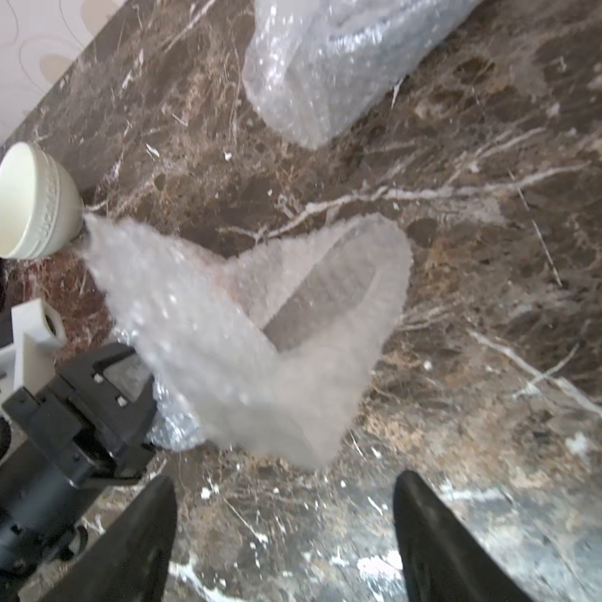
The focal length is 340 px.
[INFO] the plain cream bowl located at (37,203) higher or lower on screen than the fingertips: higher
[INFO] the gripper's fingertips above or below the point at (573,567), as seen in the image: above
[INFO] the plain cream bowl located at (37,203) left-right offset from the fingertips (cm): left by 24.2
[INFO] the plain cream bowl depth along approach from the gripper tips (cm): 26.5
